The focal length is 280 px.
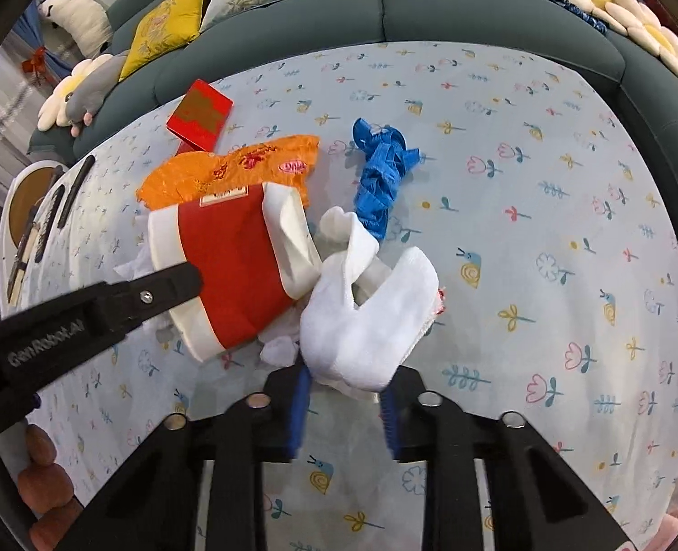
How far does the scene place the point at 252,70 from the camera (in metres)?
0.28

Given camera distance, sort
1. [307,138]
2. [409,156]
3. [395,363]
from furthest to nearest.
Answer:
[307,138] → [409,156] → [395,363]

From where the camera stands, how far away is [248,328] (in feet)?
0.43

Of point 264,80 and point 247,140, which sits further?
point 264,80

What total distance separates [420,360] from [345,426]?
50 mm

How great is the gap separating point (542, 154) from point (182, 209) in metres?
0.23

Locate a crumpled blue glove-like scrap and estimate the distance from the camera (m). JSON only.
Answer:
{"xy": [383, 173], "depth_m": 0.150}

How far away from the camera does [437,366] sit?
0.13m

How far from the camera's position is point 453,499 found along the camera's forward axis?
0.04 metres

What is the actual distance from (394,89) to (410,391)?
0.23 m

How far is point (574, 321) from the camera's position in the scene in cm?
11.2

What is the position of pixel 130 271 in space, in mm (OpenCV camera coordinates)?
(-155, -4, 166)

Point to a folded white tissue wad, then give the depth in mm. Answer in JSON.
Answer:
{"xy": [361, 331], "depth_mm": 96}

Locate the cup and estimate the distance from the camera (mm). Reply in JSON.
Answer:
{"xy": [235, 255], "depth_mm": 122}

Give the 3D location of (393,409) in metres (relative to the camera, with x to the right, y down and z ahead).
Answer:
(0.016, 0.040, 0.076)

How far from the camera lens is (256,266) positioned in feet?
0.41

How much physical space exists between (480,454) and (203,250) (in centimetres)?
13.7

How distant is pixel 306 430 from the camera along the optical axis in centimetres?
12.8

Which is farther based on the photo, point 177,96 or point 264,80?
point 177,96

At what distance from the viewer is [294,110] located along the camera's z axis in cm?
21.8
